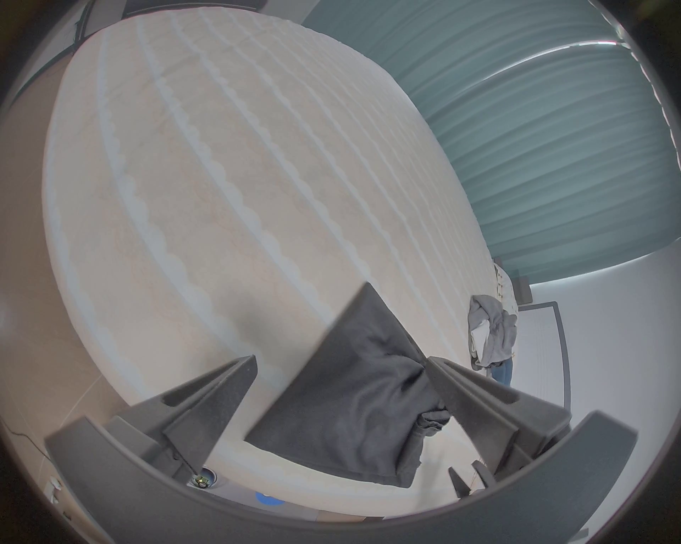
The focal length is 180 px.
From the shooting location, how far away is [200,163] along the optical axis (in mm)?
128

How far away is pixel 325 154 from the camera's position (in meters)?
0.230

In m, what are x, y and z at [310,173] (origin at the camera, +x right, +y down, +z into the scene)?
(-0.034, -0.119, 0.206)

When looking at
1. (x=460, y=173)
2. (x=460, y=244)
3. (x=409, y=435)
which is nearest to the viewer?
(x=409, y=435)

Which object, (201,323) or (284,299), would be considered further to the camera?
(284,299)

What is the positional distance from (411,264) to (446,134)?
4.684 feet

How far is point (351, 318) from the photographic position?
186mm

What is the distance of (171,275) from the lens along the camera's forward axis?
104 mm

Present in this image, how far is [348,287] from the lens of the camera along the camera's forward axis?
20.6cm

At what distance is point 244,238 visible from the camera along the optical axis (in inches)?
5.72

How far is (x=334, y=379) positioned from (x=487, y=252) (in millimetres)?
1350

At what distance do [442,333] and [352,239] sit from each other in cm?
28.2

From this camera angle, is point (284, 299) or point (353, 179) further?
point (353, 179)

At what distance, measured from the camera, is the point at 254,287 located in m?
0.143

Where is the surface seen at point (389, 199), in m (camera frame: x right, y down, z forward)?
(0.088, -0.127, 0.305)

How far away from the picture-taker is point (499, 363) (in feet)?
1.627

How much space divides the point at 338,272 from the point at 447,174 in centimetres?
86.6

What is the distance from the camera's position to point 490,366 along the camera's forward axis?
529mm

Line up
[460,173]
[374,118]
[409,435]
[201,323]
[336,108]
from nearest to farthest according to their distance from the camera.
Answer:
1. [201,323]
2. [409,435]
3. [336,108]
4. [374,118]
5. [460,173]

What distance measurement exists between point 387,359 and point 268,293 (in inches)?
5.85

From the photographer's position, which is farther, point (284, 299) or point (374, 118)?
point (374, 118)

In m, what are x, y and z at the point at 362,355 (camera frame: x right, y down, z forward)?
(0.024, 0.086, 0.181)

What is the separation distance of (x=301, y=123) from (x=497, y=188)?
5.120 ft
